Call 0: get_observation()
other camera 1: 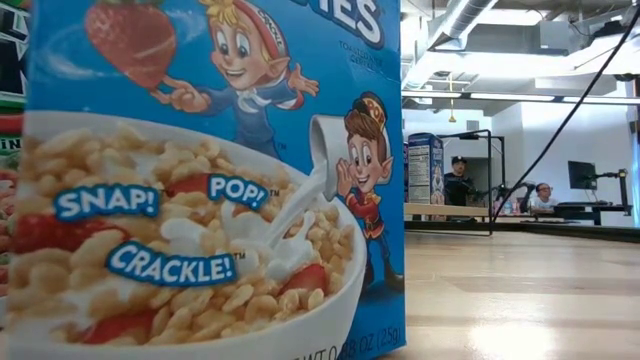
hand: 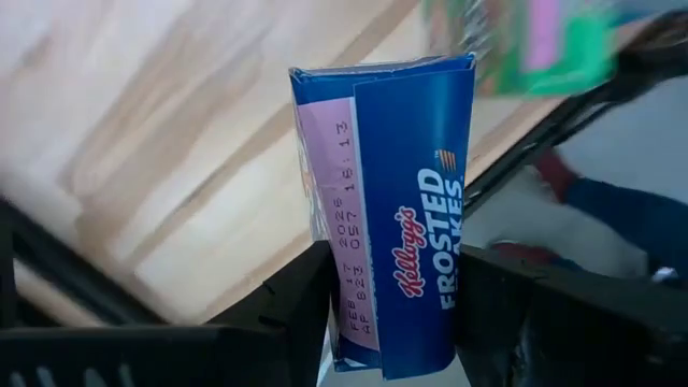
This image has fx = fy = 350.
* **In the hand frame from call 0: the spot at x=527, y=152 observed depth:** 300 mm
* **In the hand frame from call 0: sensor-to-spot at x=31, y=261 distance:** 252 mm
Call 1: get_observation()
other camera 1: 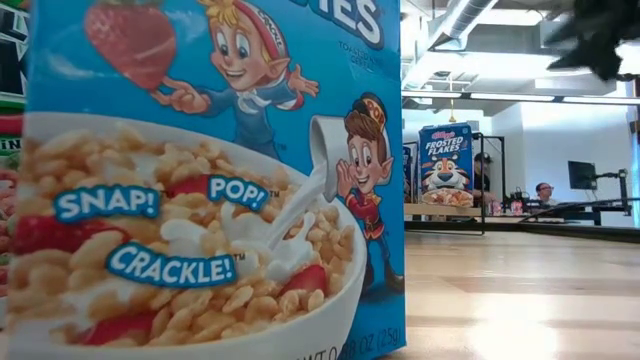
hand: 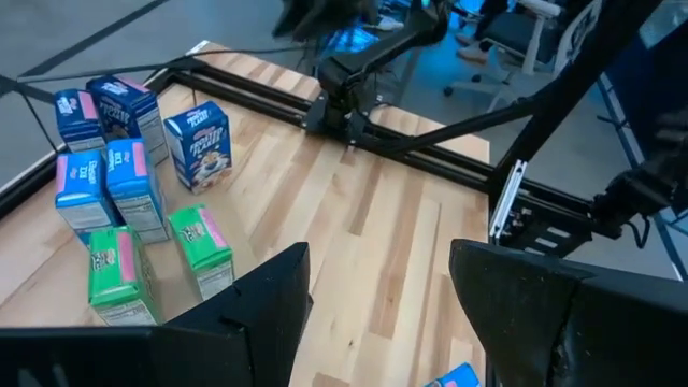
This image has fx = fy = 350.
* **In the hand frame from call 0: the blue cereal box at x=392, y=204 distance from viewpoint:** 79 mm
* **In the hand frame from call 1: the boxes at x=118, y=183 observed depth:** 376 mm
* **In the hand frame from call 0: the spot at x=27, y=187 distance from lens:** 248 mm
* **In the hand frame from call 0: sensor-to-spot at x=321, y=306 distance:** 82 mm
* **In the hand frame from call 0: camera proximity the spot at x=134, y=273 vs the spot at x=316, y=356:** the spot at x=316, y=356
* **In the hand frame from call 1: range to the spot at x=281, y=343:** 77 mm
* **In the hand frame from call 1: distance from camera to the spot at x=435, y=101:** 2740 mm
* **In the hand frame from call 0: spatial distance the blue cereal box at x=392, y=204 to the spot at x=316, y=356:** 38 mm
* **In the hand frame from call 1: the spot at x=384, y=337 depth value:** 527 mm
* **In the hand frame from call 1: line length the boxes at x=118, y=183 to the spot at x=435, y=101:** 2651 mm
